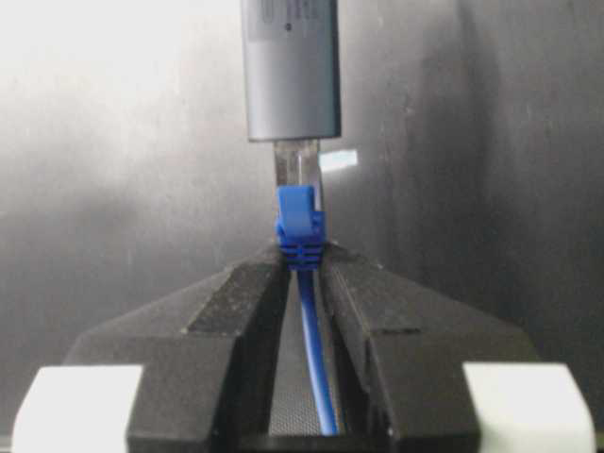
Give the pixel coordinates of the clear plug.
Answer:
(296, 165)

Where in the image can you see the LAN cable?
[310, 349]

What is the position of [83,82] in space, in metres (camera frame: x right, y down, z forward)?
(-0.093, -0.066, 0.264)

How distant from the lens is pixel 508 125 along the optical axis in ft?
0.746

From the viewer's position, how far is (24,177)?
26.0 cm

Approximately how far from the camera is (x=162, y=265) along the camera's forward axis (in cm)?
24.0

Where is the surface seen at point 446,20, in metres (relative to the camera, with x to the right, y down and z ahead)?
(0.058, -0.084, 0.238)

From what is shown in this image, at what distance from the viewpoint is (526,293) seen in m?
0.219

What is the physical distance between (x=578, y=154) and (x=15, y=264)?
0.735ft

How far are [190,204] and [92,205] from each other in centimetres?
4.2

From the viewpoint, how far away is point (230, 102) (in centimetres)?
25.1

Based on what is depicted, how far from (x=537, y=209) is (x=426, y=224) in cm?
4.0

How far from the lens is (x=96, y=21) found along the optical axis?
0.267m

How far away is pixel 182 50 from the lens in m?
0.258

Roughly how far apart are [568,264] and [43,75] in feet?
0.750

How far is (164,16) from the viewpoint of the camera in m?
0.262
